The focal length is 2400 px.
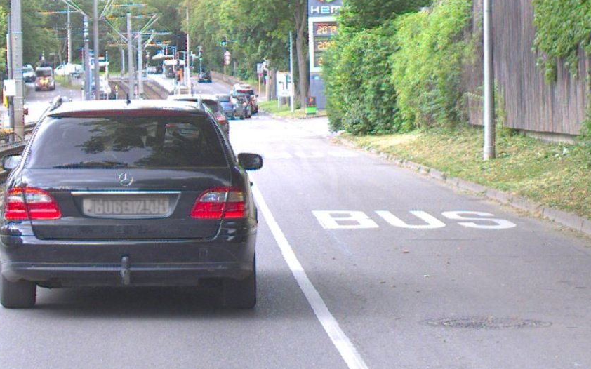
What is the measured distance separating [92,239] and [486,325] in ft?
9.05

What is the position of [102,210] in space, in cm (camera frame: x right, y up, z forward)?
(-120, -16, 1491)

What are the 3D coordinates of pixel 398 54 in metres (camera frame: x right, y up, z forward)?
(2.96, 3.74, 69.56)

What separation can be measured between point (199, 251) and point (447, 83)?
42502 mm

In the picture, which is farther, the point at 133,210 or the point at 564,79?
the point at 564,79

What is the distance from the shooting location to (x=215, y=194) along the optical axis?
50.5 ft

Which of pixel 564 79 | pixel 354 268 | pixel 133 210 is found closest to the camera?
pixel 133 210

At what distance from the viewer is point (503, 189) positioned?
36.1 m

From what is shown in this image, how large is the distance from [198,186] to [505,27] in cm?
3564

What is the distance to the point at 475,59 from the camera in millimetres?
53434

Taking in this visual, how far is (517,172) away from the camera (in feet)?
126

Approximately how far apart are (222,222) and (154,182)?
501 millimetres

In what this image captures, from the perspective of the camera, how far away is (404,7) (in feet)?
236

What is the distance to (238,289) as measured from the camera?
51.8 ft

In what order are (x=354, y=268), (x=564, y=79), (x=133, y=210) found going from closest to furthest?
(x=133, y=210)
(x=354, y=268)
(x=564, y=79)

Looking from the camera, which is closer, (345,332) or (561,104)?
(345,332)

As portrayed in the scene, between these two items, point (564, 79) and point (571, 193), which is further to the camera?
point (564, 79)

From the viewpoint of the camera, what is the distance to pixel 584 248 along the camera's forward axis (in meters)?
24.0

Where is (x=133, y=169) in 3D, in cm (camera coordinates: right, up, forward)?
(-104, 10, 1534)

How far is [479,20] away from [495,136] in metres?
3.54

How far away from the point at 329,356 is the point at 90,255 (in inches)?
74.1

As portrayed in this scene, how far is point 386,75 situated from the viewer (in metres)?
70.4

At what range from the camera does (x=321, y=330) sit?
1565cm
